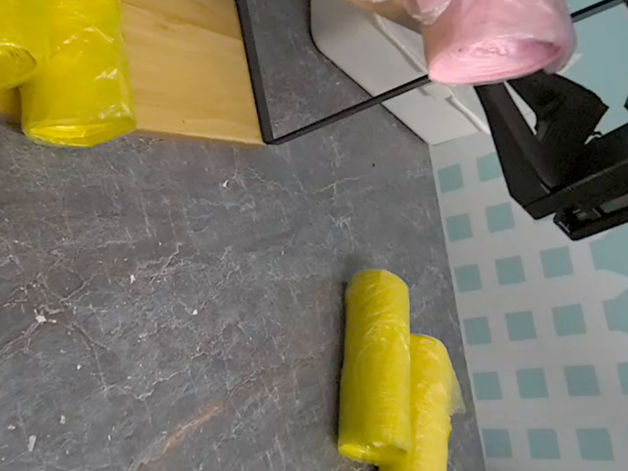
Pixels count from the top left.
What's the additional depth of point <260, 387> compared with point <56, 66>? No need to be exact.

About 6 inches

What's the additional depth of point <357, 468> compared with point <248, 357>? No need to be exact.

About 3 inches

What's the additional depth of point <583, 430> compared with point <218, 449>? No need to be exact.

About 13 inches

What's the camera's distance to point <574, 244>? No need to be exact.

About 29 inches

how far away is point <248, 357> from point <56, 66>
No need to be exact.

About 8 inches

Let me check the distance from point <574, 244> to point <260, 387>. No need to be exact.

About 18 inches

